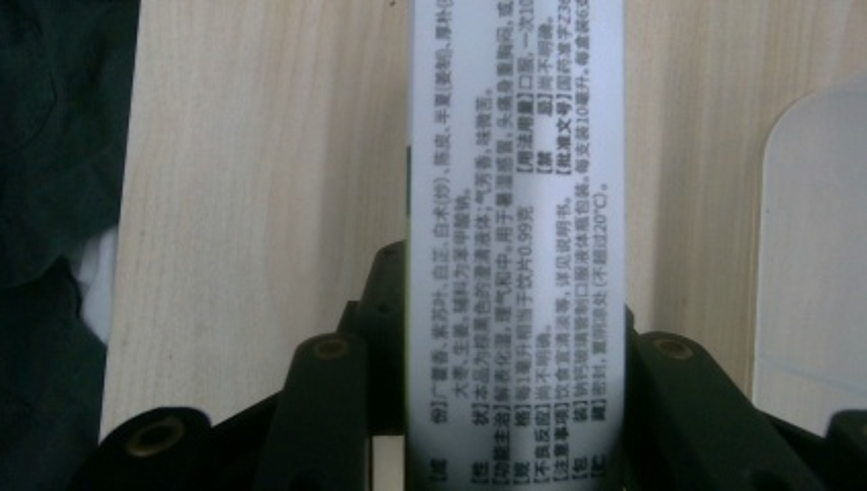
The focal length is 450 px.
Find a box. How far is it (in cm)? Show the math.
Position in the image: (512, 205)
Edges: (407, 245), (624, 245)
Span in pixels = 624 − 407 = 217 px
Physical span ≈ 3.3 cm
Depth = focal length × physical span ÷ span in pixels = 450 × 3.3 ÷ 217 = 6.8 cm
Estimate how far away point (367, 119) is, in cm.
14.5
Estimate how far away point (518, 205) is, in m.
0.06
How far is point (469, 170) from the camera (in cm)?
6.4
